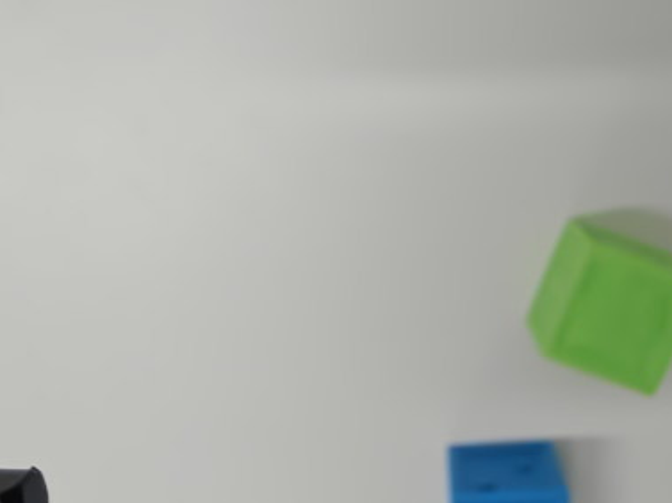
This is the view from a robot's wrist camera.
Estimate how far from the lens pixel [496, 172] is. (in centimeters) 43 cm
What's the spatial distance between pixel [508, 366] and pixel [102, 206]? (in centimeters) 21 cm
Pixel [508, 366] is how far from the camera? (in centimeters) 44 cm
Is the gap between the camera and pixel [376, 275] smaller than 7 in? no
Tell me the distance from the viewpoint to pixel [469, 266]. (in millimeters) 436 mm
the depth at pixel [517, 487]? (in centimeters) 41 cm
